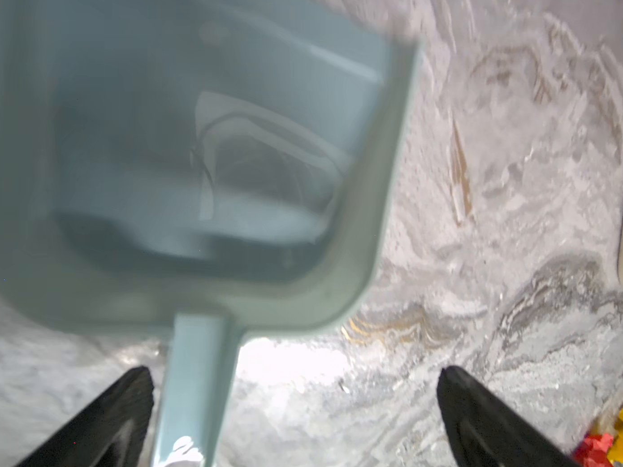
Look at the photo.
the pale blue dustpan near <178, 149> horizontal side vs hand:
left
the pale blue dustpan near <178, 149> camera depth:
0.105 m
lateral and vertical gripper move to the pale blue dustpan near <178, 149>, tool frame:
left by 0.040 m; up by 0.060 m
